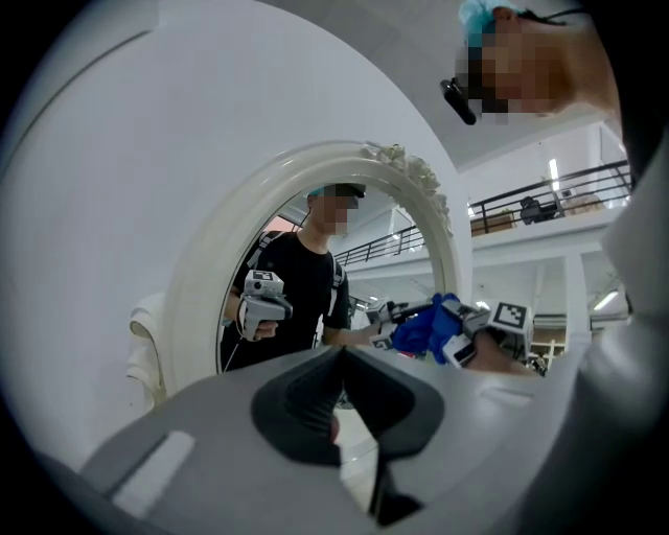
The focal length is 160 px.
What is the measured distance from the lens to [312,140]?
187mm

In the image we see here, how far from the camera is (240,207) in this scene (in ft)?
0.450

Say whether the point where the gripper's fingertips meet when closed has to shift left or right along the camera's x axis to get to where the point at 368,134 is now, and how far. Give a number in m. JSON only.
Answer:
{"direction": "right", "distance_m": 0.052}

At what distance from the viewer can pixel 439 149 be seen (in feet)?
1.842

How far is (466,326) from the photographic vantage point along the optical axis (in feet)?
0.699

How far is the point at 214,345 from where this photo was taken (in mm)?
130

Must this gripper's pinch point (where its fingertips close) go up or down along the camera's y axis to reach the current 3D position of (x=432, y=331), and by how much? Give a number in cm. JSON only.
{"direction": "down", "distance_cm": 8.1}

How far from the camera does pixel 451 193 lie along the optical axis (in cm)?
51.1

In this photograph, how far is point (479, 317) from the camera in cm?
21.3

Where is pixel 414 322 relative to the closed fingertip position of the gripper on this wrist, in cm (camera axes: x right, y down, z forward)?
(15.9, 6.9, 21.0)

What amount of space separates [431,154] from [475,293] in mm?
4491

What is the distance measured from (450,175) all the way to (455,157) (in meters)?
4.021

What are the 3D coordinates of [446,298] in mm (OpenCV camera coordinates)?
(259, 75, 333)

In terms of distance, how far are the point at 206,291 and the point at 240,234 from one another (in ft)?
0.207

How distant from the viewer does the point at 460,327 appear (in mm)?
238

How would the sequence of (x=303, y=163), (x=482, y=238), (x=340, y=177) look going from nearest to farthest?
1. (x=303, y=163)
2. (x=340, y=177)
3. (x=482, y=238)

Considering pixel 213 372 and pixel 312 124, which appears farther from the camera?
pixel 312 124

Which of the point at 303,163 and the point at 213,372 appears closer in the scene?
the point at 213,372

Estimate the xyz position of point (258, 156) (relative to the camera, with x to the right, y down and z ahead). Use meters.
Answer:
(-0.097, -0.134, 0.154)

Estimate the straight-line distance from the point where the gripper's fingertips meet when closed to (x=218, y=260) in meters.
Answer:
0.136

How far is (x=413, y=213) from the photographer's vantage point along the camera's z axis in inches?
13.92

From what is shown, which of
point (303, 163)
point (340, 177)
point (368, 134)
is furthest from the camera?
point (368, 134)

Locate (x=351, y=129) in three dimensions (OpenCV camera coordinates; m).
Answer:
(0.023, -0.257, 0.236)

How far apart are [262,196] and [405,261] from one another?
11.423 ft

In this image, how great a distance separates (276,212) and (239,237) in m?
0.061

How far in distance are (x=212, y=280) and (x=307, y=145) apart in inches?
7.90

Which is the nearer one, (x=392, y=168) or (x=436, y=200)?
(x=392, y=168)
